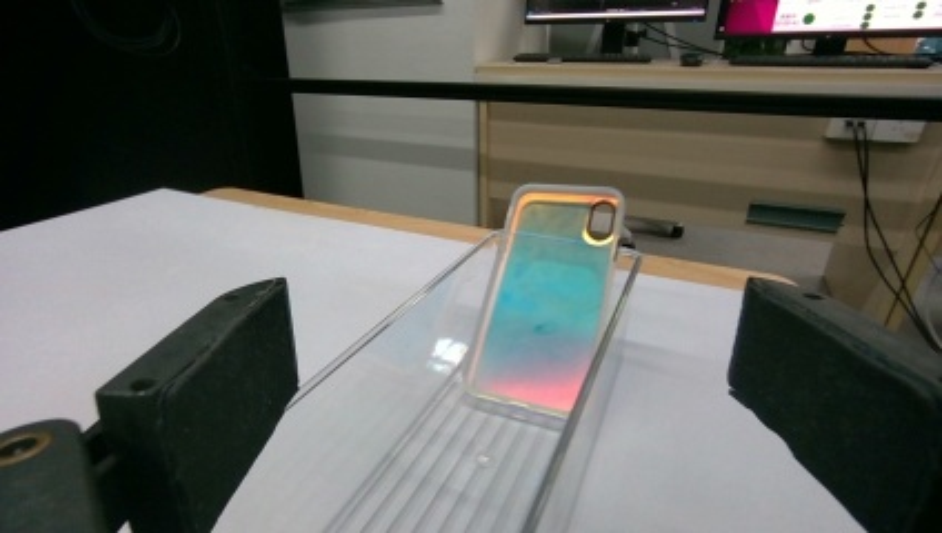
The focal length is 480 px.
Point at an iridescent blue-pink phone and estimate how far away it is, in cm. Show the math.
Position in the image: (545, 309)
Edge pixels: (517, 404), (578, 186)
Apparent size = √((578 − 517)² + (404 − 186)²) = 226 px
Physical size ≈ 14.4 cm
Depth = focal length × physical size ÷ apparent size = 480 × 14.4 ÷ 226 = 30.6 cm
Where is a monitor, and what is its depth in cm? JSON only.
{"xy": [843, 25], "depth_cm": 134.5}
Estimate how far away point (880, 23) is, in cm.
129.7
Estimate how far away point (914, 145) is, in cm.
110.6
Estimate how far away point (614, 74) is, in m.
1.32
